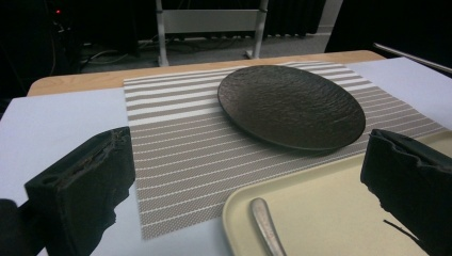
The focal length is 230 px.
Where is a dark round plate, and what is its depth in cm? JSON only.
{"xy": [283, 104], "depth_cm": 35.0}
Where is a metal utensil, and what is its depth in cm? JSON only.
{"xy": [259, 207], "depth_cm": 21.4}
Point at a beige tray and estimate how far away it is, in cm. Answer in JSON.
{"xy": [328, 214], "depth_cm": 22.0}
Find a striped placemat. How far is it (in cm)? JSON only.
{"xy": [199, 159], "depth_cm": 26.2}
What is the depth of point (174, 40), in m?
2.082
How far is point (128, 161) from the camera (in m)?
0.085
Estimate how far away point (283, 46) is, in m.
2.245
